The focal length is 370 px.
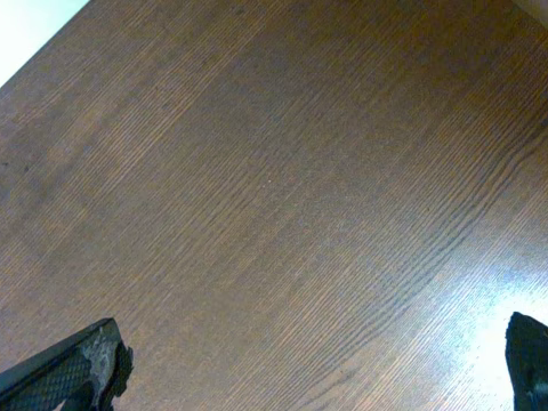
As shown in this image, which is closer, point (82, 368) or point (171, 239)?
point (82, 368)

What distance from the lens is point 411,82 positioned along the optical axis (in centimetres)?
34.7

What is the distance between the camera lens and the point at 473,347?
316 millimetres

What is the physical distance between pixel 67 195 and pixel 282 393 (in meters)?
0.263

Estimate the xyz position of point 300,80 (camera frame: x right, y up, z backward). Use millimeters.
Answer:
(26, 120, -354)

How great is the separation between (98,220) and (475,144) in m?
0.357

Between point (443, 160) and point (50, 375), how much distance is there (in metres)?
0.342

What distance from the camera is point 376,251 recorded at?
1.085ft

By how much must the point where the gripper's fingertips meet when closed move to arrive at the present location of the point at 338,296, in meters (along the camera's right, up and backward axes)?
(0.052, -0.046, -0.233)

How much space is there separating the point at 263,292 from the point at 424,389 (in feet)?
0.540

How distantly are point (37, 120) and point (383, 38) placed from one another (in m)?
0.341

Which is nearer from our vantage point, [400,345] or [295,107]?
[400,345]

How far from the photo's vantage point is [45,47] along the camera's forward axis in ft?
1.218

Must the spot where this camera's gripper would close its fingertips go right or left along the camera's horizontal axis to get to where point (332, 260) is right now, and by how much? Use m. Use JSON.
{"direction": "right", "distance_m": 0.047}

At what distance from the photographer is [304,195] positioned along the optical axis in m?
0.340

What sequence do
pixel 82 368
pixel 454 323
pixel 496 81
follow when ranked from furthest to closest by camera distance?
1. pixel 496 81
2. pixel 454 323
3. pixel 82 368

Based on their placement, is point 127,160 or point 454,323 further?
point 127,160

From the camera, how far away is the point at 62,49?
1.214 ft

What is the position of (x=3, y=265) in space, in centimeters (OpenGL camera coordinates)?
(-24.2, -5.4, -34.8)

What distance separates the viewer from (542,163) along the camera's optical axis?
1.085ft

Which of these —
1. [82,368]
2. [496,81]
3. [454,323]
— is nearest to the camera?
[82,368]

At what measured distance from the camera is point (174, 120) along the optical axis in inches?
14.00

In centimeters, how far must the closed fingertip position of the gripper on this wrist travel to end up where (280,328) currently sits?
24.5

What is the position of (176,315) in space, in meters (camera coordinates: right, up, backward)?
(-0.085, -0.097, -0.334)

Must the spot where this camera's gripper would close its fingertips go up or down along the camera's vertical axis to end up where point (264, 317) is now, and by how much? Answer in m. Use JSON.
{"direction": "down", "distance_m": 0.065}

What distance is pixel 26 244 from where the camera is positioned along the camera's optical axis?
34.9cm

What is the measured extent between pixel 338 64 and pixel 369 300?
224 mm
